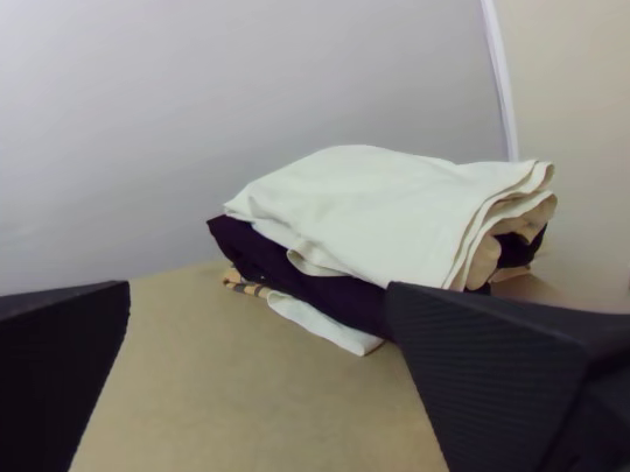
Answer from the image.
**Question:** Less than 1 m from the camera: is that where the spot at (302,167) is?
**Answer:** Yes

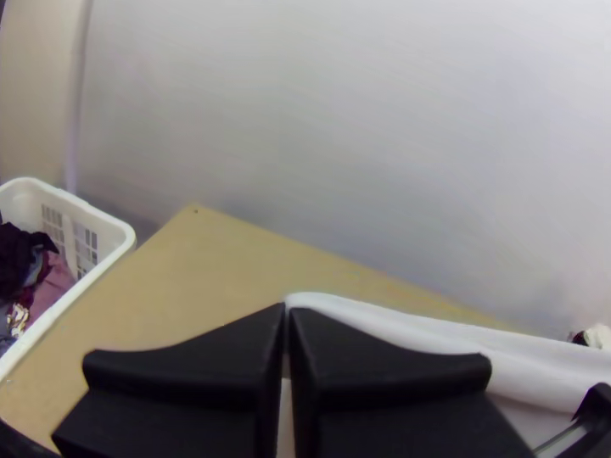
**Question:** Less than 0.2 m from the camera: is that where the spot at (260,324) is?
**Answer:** Yes

